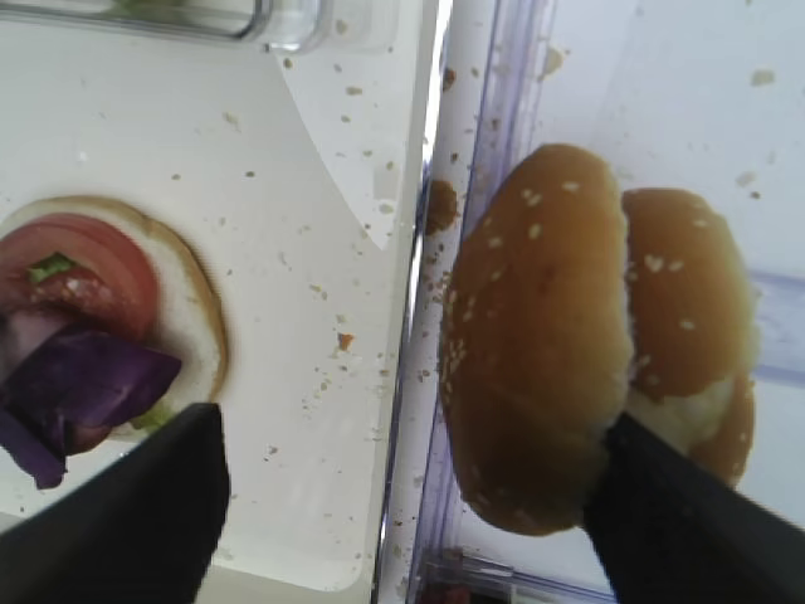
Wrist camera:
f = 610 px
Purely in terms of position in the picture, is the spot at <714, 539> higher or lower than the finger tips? Lower.
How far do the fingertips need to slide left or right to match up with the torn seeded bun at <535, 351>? 2.4 centimeters right.
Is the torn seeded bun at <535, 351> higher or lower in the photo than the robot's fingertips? Higher.
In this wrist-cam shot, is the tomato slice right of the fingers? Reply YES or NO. NO.
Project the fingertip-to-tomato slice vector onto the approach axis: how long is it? 9.1 centimeters.
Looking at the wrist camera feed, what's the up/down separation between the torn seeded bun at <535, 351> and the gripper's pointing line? 2.2 centimeters up.
